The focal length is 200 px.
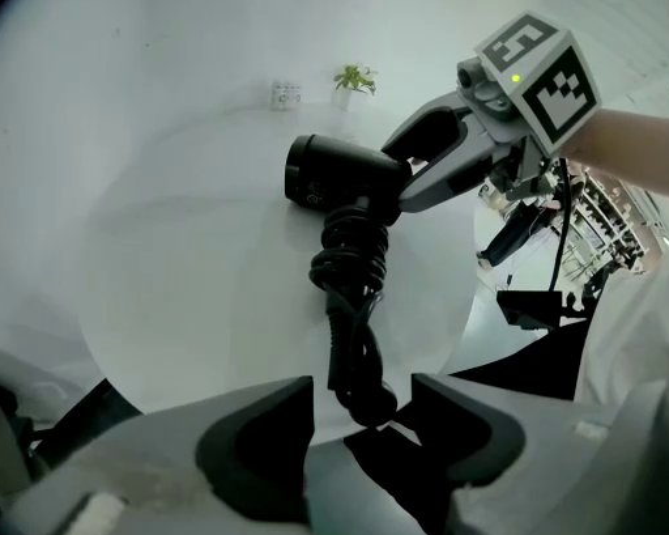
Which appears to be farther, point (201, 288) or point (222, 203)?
point (222, 203)

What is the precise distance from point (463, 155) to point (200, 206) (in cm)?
26.3

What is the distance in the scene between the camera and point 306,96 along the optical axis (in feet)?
1.538

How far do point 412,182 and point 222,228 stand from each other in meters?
0.190

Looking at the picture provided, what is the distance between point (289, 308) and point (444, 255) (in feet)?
0.649

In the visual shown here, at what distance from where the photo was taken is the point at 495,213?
2.178 m

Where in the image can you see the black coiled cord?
(353, 263)

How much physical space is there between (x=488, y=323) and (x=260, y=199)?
5.593ft

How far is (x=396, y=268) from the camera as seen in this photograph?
0.677ft

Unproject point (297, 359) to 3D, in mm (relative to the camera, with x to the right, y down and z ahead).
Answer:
(-31, 74, 151)

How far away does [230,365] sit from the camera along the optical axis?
0.140 m

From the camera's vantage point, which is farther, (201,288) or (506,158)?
(201,288)

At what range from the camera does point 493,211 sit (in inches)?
86.51

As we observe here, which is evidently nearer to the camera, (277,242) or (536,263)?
(277,242)

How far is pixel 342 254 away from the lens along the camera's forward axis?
0.126 m

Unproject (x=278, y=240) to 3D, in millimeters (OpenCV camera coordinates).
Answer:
(-58, -29, 203)

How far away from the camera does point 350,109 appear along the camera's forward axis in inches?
19.77

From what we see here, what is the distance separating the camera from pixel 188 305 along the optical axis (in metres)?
0.154
